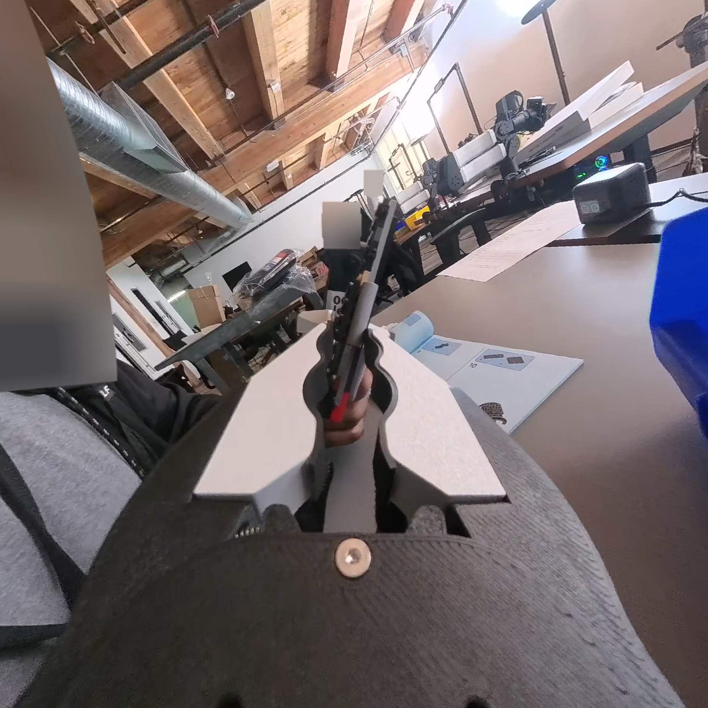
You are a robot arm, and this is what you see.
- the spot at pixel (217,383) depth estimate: 195.9 centimetres.
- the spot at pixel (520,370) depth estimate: 26.8 centimetres.
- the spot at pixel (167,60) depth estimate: 245.7 centimetres.
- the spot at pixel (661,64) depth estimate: 268.6 centimetres.
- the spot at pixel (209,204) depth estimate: 462.4 centimetres.
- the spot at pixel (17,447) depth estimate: 18.8 centimetres.
